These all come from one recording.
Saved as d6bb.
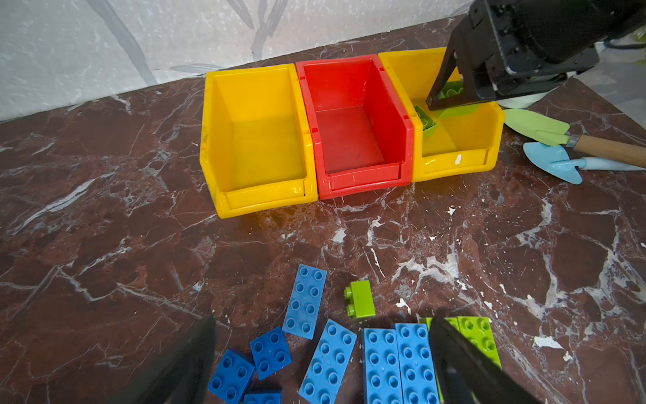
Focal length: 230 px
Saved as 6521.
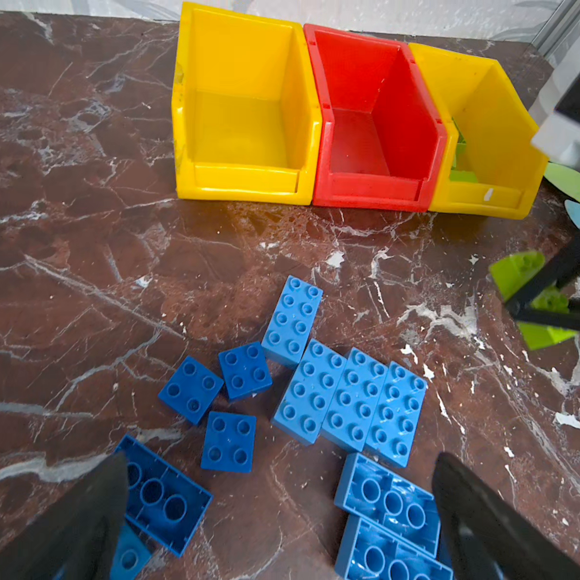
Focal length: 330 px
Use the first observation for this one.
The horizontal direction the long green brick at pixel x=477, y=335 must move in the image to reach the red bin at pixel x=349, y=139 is left.
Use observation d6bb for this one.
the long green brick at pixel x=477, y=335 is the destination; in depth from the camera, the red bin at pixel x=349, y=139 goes closer
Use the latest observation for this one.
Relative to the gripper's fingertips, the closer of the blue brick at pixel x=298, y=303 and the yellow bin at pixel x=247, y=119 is the blue brick.
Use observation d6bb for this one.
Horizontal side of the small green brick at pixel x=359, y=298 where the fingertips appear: left
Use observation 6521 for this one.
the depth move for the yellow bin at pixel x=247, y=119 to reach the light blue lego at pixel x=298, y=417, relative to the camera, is closer
